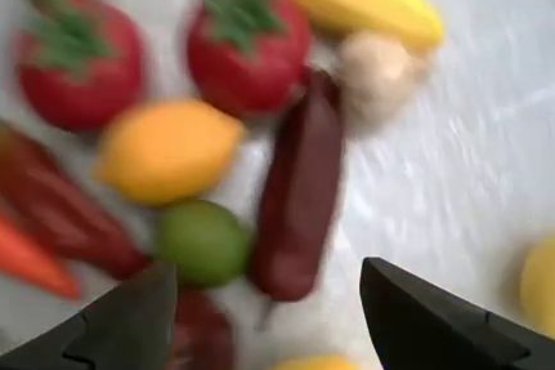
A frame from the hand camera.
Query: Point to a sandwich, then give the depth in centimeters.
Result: There isn't a sandwich in this view.
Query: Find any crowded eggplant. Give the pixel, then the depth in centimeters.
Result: (300, 188), 21 cm
